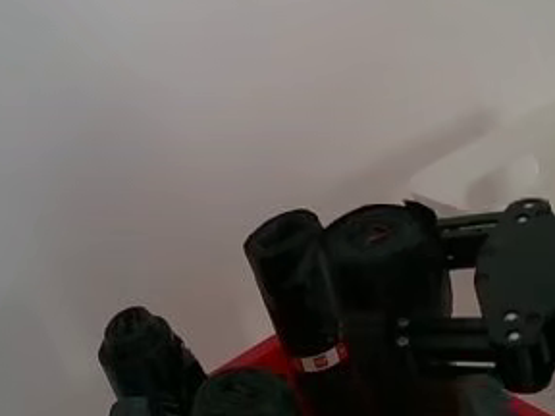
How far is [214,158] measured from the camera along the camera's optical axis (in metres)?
0.549

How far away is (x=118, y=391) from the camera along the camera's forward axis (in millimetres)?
368

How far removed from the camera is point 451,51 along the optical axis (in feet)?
2.054

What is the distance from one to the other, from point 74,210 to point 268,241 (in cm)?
16.7

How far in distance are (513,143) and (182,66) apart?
0.859ft

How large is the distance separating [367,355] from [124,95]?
0.266m

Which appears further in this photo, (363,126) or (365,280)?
(363,126)

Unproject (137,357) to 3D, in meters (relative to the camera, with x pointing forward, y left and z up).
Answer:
(0.360, 0.065, -0.069)

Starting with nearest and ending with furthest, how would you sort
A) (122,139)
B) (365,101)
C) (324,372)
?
(324,372) → (122,139) → (365,101)

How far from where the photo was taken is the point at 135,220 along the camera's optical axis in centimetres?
53.1

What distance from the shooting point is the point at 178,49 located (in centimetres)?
51.7

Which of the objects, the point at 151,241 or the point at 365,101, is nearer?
the point at 151,241

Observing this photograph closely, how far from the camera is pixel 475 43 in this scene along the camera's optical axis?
25.06 inches

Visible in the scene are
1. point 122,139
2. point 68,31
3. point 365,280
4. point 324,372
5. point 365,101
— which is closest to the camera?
point 365,280

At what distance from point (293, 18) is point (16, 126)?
0.694 feet

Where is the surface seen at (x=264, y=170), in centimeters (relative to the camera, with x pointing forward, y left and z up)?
(57.1, 0.9, 2.9)

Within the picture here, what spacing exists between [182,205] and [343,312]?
0.793 feet

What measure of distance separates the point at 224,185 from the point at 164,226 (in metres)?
0.053

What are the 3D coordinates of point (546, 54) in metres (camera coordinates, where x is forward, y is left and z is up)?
(0.677, -0.242, 0.139)

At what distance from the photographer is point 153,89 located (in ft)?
1.690

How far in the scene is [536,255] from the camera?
28.8cm

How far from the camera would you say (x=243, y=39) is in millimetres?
537
